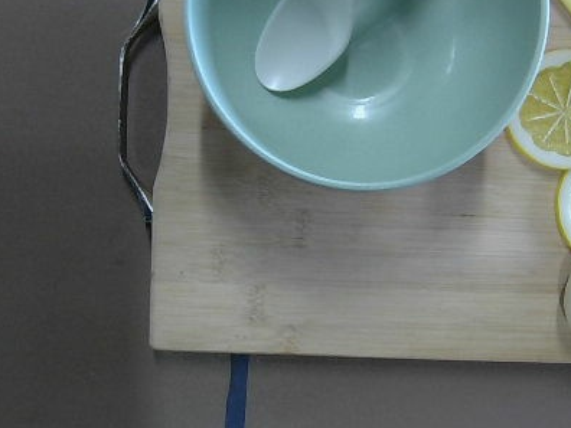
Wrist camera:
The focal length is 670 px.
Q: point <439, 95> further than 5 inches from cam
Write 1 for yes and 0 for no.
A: 1
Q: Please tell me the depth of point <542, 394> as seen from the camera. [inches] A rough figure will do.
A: 13 inches from the camera.
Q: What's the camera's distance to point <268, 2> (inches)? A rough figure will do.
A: I'd say 12 inches.
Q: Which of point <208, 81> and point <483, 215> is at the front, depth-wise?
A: I'd say point <208, 81>.
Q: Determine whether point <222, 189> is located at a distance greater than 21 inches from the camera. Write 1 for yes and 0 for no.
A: 0
